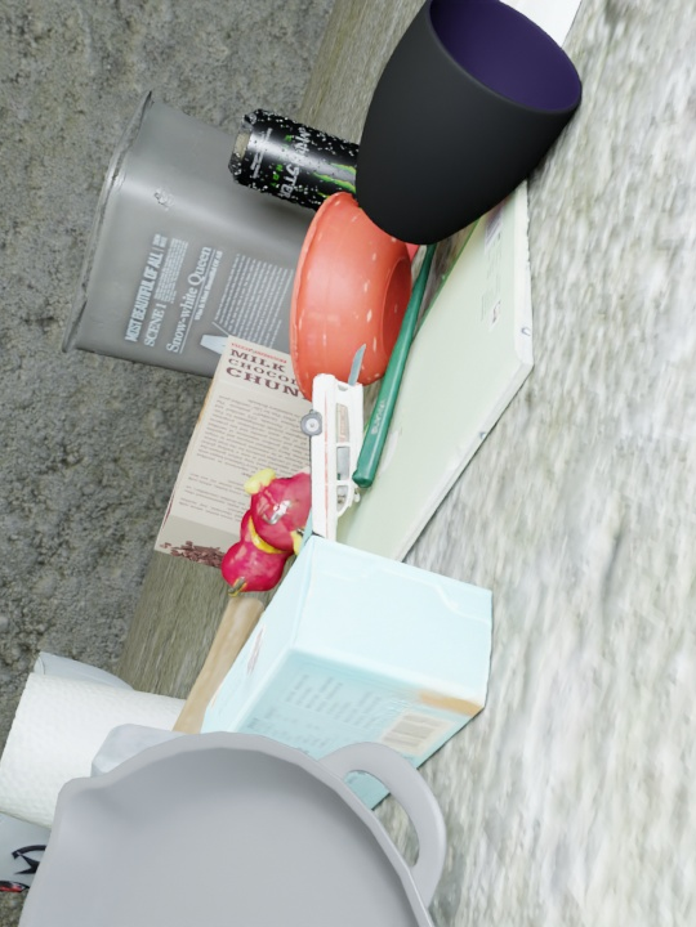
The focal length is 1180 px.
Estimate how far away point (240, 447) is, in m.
0.942
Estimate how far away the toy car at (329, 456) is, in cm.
67.2
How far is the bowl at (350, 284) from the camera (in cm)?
72.3
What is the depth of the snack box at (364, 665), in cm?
48.7
